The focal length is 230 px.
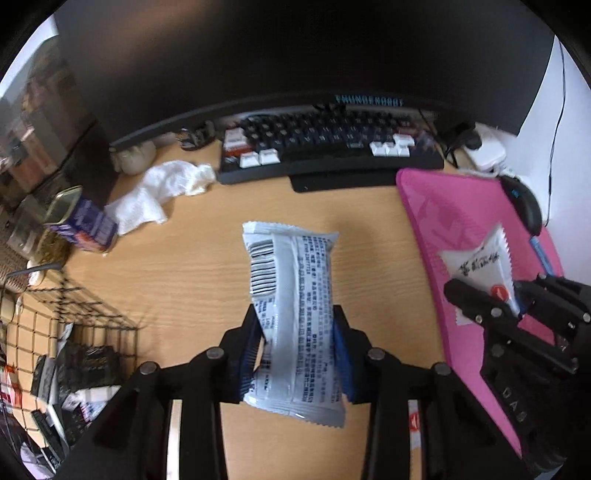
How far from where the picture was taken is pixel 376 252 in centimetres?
21.3

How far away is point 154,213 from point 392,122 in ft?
1.14

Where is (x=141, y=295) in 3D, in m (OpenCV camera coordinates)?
(-0.163, 0.048, 0.202)

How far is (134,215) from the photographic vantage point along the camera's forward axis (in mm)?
229

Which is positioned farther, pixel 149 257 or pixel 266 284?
pixel 149 257

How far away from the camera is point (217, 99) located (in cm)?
15.9

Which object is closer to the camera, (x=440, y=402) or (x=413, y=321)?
(x=440, y=402)

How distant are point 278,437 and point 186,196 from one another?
0.28 m

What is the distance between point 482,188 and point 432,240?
16.7 centimetres

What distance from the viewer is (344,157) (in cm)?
25.0

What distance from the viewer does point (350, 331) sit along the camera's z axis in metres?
0.09

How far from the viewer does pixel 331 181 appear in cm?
25.5

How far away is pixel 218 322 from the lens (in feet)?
0.62

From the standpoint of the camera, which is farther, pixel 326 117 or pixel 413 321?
pixel 326 117

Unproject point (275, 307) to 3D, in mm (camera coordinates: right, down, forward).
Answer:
(-7, 25, 97)

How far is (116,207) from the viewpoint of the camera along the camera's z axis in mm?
249

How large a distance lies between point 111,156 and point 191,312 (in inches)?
12.21

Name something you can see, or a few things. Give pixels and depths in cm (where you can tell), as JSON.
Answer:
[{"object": "long silver-blue snack pack", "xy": [291, 288], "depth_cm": 10.0}, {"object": "crumpled white cloth", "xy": [163, 188], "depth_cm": 26.0}, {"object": "black keyboard", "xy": [324, 147], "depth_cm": 25.4}, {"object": "black wire basket", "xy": [77, 323]}, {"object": "dark monitor", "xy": [281, 55]}, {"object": "wooden desk", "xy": [191, 281], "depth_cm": 20.8}]
